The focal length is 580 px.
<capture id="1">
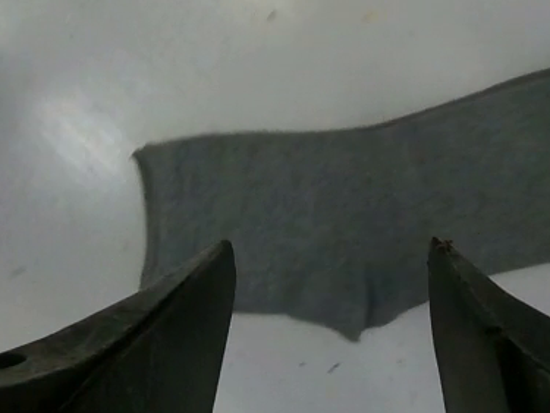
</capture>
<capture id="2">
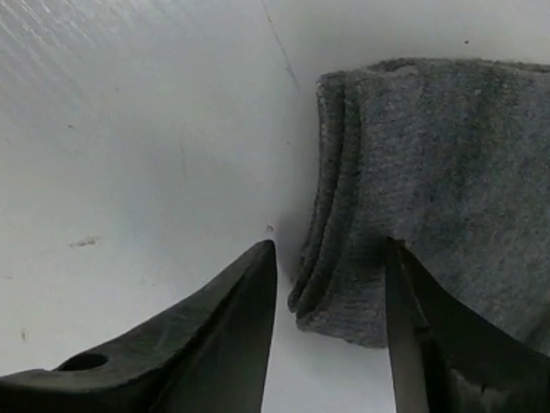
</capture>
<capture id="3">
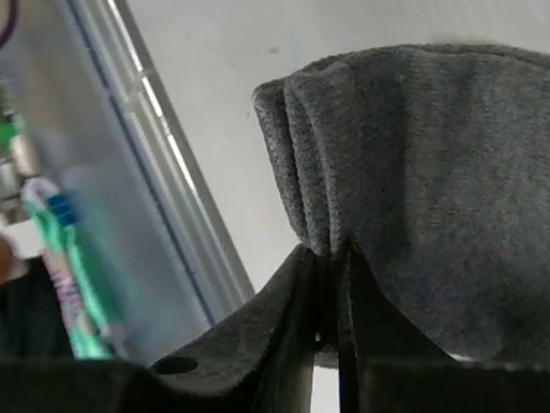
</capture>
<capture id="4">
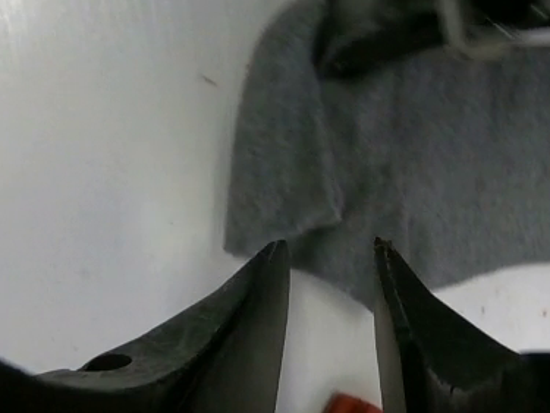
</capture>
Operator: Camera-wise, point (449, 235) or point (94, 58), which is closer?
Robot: point (94, 58)
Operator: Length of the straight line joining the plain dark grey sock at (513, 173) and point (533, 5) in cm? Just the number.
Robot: 13.8
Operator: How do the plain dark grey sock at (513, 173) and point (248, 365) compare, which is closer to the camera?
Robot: point (248, 365)
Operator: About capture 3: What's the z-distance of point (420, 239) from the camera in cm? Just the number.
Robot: 14.7
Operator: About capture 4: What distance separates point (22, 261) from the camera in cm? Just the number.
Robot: 19.0
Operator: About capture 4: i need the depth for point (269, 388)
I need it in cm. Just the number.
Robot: 11.6
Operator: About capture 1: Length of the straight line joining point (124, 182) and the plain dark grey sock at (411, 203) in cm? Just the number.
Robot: 13.4
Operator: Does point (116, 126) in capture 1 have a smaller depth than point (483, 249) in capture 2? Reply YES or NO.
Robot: NO
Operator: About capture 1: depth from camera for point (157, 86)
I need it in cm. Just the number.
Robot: 26.5
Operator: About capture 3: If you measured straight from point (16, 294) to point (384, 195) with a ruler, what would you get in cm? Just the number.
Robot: 112.6
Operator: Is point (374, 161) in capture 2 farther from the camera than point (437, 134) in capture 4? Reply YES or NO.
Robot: NO
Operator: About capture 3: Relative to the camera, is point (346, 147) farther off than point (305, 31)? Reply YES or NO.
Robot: NO
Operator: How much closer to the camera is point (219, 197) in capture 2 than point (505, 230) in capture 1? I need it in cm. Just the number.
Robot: 12.0
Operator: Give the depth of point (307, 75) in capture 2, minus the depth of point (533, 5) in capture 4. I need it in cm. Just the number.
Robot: 4.7
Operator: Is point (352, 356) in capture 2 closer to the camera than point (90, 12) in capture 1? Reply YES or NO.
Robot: YES
